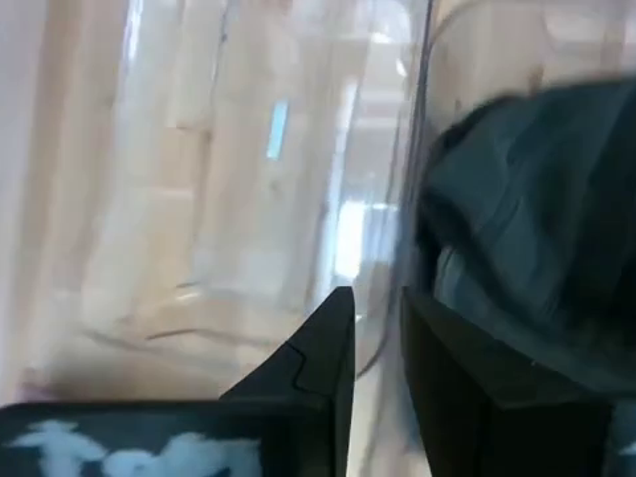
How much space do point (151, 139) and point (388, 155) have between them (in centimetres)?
18.2

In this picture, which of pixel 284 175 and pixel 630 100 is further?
pixel 284 175

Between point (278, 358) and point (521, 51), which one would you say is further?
point (521, 51)

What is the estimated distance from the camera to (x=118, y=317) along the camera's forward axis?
1.114ft

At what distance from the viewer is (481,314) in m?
0.21

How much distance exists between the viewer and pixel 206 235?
32.2cm

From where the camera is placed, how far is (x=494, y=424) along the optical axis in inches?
2.13

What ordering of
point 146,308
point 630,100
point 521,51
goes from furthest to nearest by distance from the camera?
point 146,308
point 521,51
point 630,100

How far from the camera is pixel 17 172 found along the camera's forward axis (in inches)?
14.45

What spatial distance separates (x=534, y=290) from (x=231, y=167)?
0.22 metres

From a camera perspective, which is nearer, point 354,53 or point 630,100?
point 630,100

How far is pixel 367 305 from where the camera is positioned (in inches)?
11.37

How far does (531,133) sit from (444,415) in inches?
7.18

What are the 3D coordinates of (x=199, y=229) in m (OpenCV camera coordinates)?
(-0.087, -0.006, 0.324)

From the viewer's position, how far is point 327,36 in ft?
0.99

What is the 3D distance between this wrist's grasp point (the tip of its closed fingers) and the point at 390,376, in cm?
19.3

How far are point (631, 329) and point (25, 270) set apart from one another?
423 millimetres

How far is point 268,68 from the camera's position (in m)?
0.31

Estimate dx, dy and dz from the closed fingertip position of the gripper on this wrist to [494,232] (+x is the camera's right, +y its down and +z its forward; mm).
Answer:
(62, -21, 79)

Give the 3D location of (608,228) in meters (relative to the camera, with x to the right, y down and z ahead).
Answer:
(0.148, -0.005, 0.208)

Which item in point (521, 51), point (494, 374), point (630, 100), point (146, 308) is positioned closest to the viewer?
point (494, 374)

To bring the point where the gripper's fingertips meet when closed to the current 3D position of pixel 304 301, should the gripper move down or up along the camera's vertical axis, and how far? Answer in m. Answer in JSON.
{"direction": "down", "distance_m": 0.026}

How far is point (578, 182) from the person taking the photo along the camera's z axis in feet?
0.68

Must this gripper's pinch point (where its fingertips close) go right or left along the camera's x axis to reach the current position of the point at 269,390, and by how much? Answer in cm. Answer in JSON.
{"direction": "left", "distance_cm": 2.4}

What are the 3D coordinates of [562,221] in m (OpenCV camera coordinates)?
(0.125, -0.008, 0.211)

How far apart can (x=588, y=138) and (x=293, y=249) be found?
190mm

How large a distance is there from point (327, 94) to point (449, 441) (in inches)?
10.50
